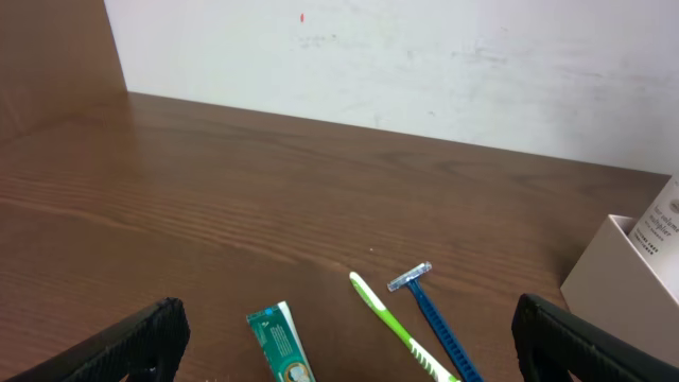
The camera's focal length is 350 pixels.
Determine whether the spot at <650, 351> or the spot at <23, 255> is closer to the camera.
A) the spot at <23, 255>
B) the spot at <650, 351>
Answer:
B
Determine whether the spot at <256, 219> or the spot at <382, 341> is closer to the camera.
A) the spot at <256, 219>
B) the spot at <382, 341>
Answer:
B
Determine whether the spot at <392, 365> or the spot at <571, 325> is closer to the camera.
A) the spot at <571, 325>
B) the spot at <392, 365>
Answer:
A
